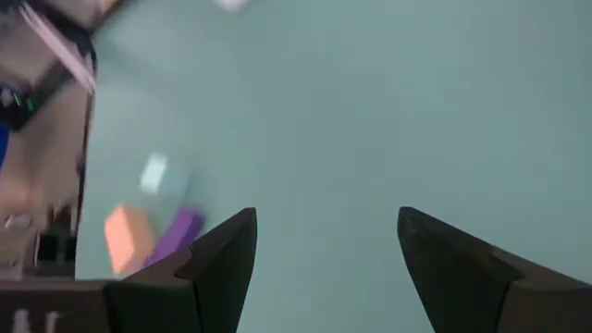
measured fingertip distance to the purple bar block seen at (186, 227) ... 18 cm
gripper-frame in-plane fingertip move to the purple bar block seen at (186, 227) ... left 10 cm; down 8 cm
